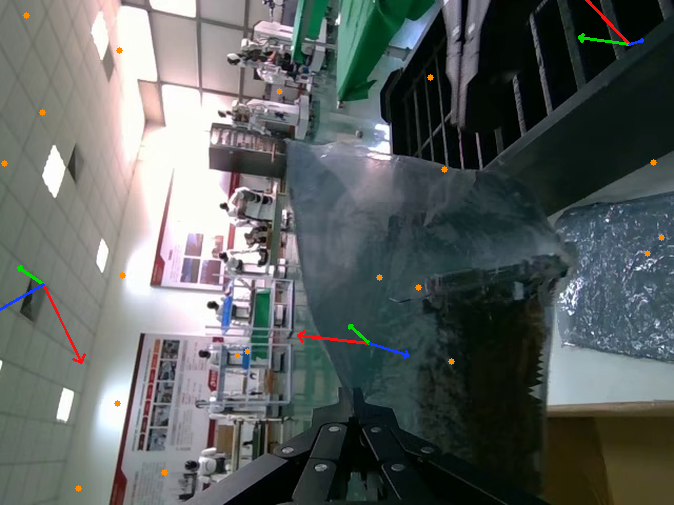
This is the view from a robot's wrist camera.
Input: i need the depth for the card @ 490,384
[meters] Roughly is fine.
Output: 0.2m
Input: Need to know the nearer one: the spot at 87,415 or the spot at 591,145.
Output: the spot at 591,145
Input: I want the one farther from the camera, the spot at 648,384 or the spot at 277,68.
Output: the spot at 277,68
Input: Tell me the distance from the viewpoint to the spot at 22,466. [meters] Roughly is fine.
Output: 5.0m
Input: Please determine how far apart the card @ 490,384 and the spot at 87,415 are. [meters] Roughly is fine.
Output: 7.8m
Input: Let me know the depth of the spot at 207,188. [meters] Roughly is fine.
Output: 8.2m
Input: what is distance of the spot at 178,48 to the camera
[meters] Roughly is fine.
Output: 7.2m
